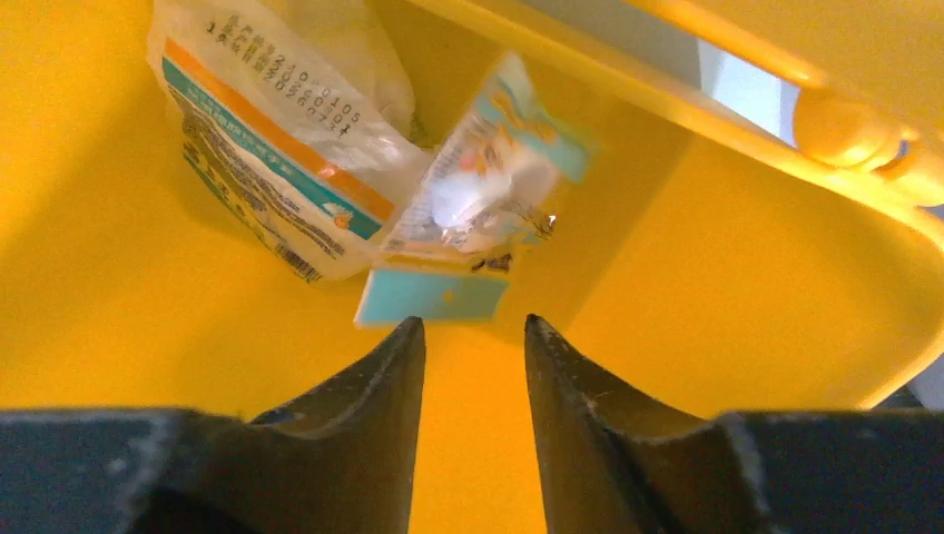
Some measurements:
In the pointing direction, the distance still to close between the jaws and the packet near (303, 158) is 0.039 m.
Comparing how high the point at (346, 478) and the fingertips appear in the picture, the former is lower.
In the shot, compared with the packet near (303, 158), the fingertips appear lower.
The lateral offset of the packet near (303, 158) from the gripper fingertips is 0.053 m left.
